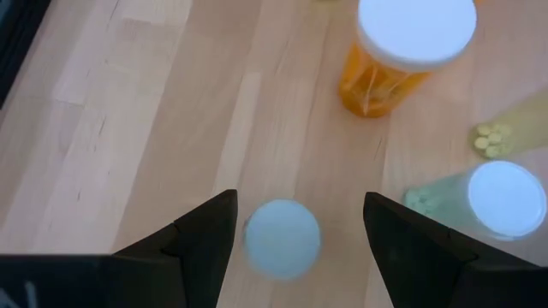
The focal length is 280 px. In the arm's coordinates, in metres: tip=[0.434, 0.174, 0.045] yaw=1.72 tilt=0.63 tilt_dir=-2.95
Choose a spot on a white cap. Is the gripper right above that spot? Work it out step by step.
White cap: at (415, 32)
Spot straight below the gripper: (302, 204)
Gap right in the picture ≈ 0.045 m
Gap up in the picture ≈ 0.062 m
Picture right, in the arm's axes = (cos(yaw), sin(yaw)) = (cos(1.72), sin(1.72)) = (-0.149, 0.989)
Picture up, in the arm's axes = (-sin(yaw), cos(yaw)) = (-0.989, -0.149)
Move = gap right × picture right + gap up × picture up = 0.045 × (-0.149, 0.989) + 0.062 × (-0.989, -0.149) = (-0.068, 0.035) m
Goal = tip + move = (0.434, 0.174) + (-0.068, 0.035) = (0.366, 0.209) m
Distance to move = √((-0.068)² + 0.035²) = 0.076 m
Lined up (within 0.02 m)? 0.076 ≥ 0.02, so no
